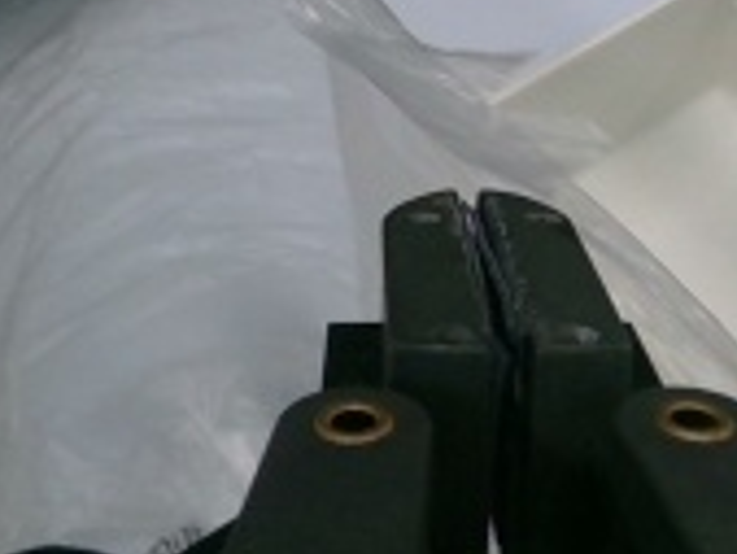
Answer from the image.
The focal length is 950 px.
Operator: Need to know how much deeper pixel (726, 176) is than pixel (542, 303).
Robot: Roughly 36.0 cm.
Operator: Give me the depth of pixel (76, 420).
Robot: I'd estimate 42.2 cm.
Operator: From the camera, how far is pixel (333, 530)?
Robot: Close to 6.2 cm.
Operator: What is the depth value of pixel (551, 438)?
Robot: 8.0 cm or so.
